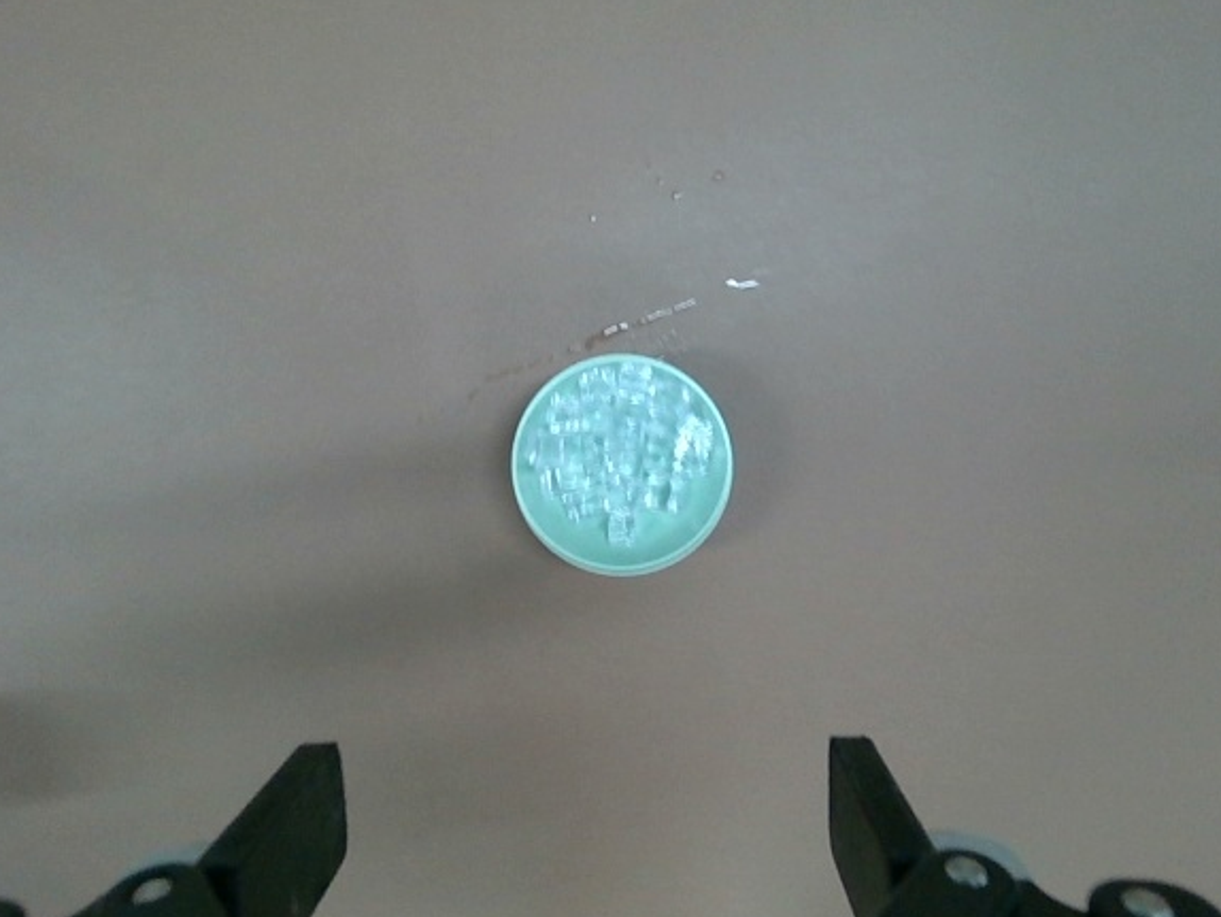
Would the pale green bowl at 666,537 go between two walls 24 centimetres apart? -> Yes.
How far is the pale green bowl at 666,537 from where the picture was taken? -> 52.1 centimetres or so.
